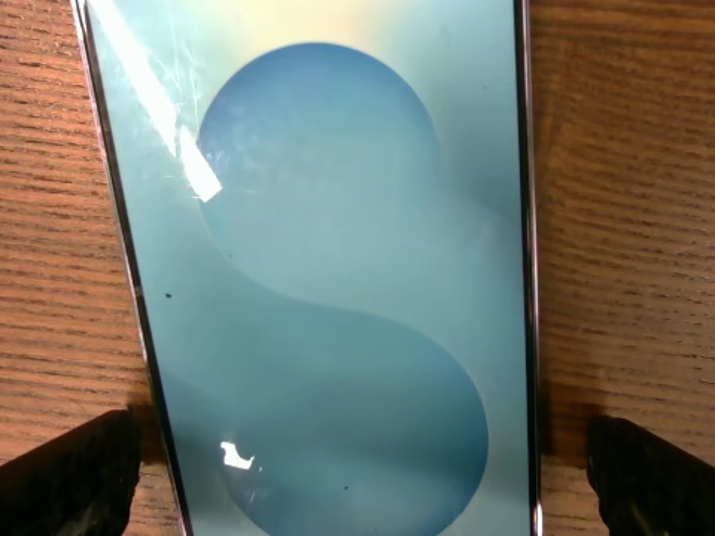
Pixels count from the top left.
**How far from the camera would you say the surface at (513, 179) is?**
around 86 millimeters

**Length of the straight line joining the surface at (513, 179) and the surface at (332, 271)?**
around 36 millimeters

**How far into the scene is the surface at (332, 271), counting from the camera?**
around 88 millimeters

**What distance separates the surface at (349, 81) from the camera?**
around 82 millimeters

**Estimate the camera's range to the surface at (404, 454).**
around 96 millimeters

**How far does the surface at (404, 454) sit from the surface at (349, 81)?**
around 71 millimeters

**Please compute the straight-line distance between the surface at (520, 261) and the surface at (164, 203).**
around 66 millimeters

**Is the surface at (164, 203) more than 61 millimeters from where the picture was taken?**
yep

